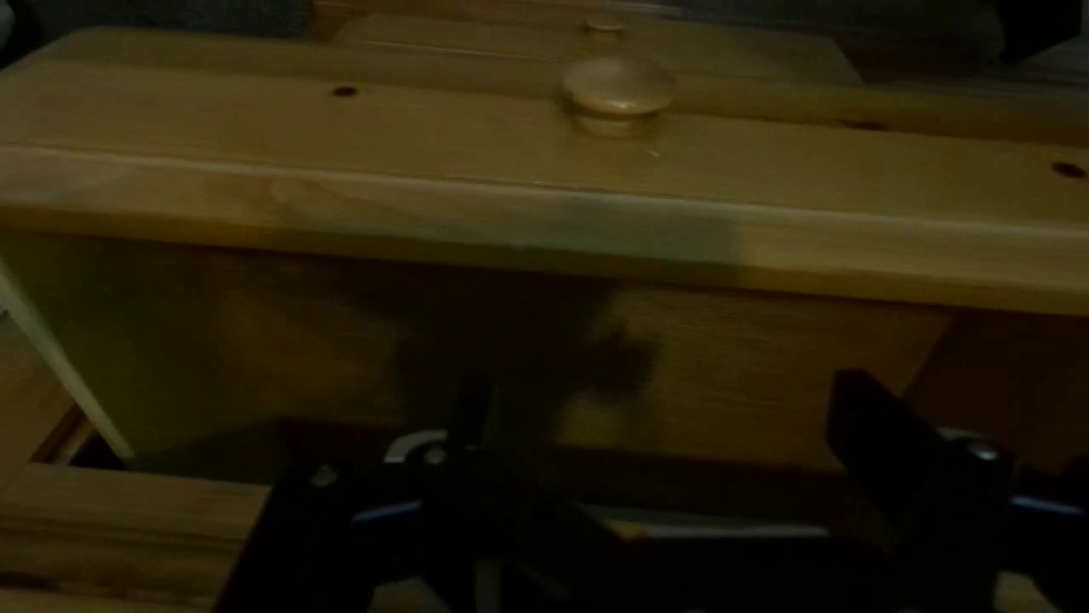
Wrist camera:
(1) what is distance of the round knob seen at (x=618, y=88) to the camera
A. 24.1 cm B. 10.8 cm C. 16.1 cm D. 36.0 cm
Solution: A
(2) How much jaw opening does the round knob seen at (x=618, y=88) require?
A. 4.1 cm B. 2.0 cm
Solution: A
